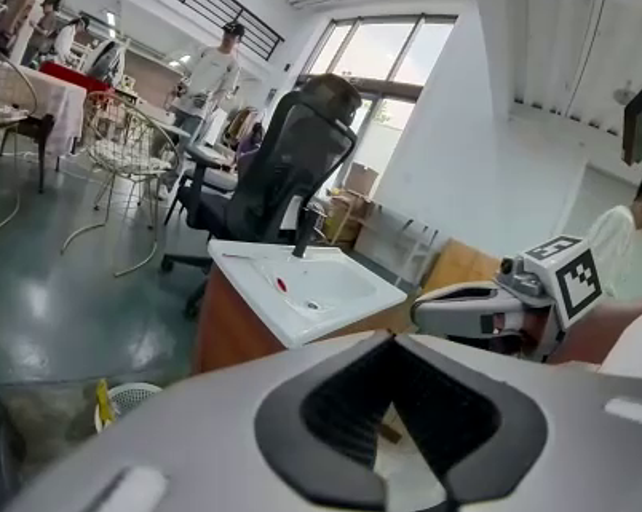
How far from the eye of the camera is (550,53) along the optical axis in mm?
991

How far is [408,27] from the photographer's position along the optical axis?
3.228m

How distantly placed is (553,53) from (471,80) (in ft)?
5.074

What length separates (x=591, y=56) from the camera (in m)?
0.705

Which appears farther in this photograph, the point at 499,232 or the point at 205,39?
the point at 205,39

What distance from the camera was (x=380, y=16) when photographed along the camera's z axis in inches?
141.82

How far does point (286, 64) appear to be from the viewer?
16.008ft

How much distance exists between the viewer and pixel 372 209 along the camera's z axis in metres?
3.269

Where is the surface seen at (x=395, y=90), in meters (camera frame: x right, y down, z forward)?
(1.169, -2.905, 3.442)

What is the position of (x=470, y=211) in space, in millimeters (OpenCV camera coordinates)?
(1800, -517, 2509)

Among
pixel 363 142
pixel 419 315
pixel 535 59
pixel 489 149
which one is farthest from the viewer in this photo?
pixel 363 142

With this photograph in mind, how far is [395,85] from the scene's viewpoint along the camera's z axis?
11.279 feet

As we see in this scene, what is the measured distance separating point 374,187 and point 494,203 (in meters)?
1.746

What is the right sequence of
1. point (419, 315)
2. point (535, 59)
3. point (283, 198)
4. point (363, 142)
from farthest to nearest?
point (363, 142)
point (535, 59)
point (283, 198)
point (419, 315)

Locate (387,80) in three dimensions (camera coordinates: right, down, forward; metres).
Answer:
(1.054, -3.191, 3.544)

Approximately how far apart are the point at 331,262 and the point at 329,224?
2.169m

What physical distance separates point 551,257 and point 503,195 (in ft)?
9.568

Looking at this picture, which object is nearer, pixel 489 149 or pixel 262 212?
pixel 262 212

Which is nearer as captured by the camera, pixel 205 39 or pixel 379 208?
pixel 379 208

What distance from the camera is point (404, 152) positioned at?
306.2 centimetres

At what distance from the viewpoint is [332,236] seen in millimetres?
3106

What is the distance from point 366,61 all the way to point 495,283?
211.22 inches

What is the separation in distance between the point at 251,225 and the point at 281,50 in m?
6.559
